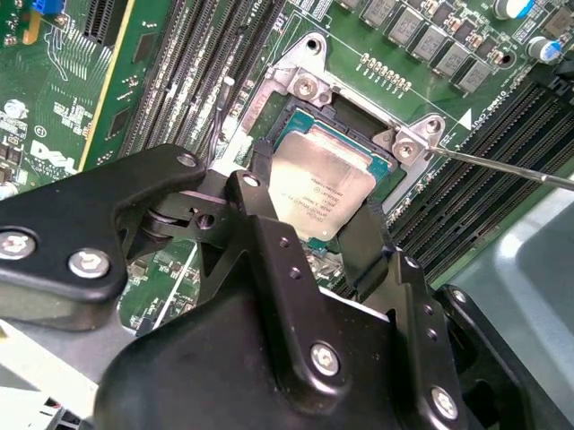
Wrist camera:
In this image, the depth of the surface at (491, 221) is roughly 160 mm.
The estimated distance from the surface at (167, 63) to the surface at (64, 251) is 93 mm.
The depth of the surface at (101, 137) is 123 mm.
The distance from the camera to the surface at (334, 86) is 130 mm.
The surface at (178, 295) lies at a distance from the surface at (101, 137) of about 104 mm.
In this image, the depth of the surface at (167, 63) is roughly 130 mm.
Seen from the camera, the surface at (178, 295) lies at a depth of 198 mm.
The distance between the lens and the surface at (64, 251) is 61 mm.
